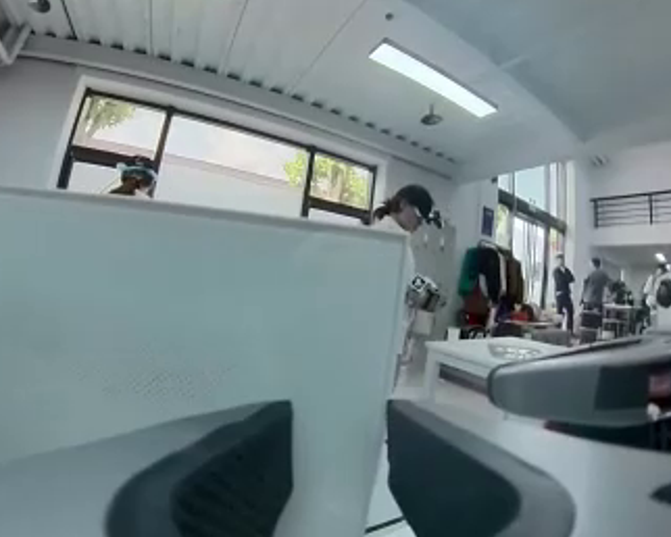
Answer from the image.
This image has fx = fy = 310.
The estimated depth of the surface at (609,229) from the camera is 5266 millimetres.
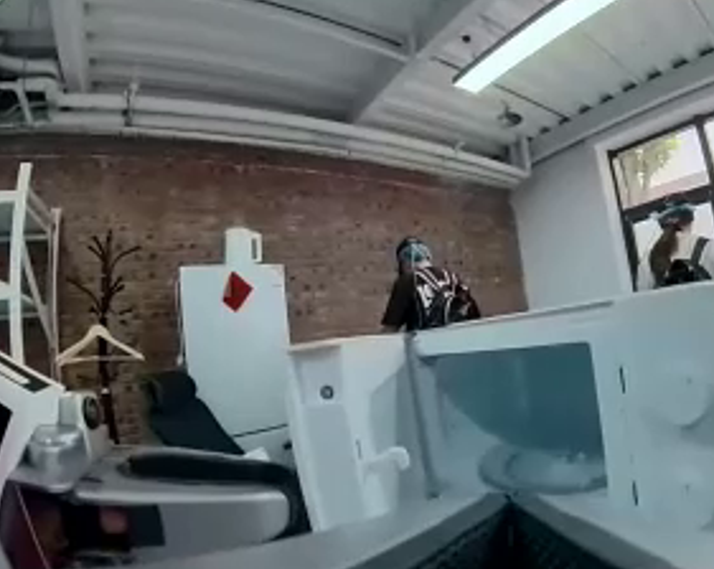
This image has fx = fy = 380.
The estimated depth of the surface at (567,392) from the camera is 299 millimetres.
